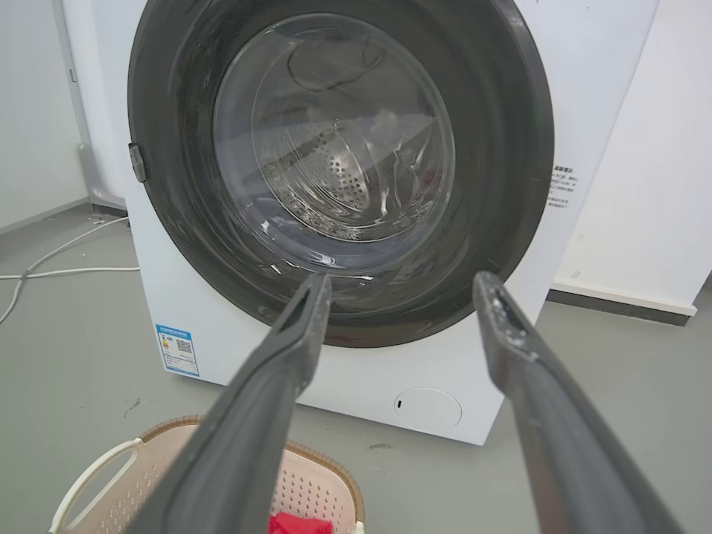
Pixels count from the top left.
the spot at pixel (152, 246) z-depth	579 millimetres
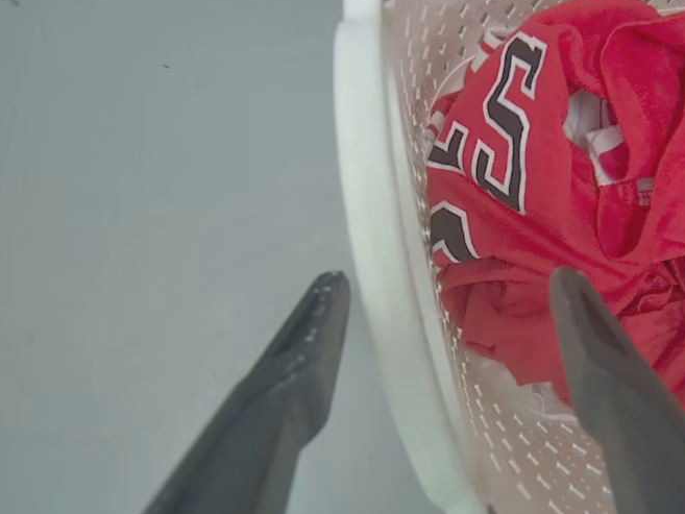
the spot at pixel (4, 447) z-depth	318 millimetres
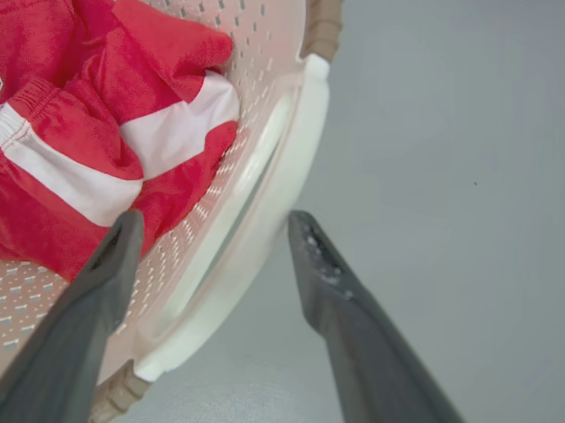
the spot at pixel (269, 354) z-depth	284 millimetres
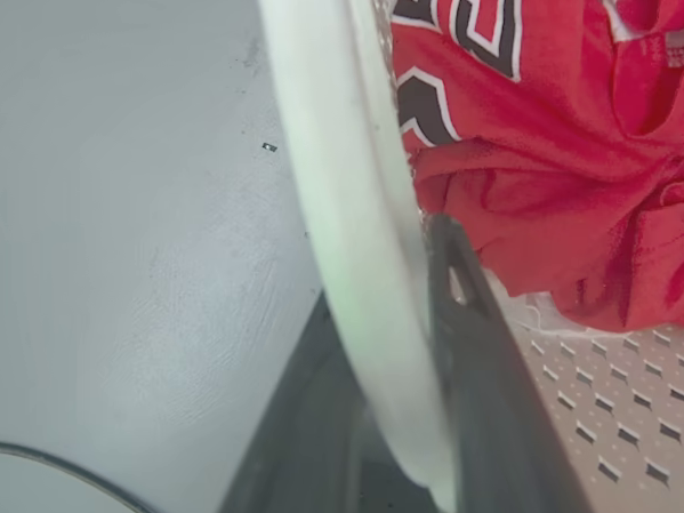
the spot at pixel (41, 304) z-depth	431 millimetres
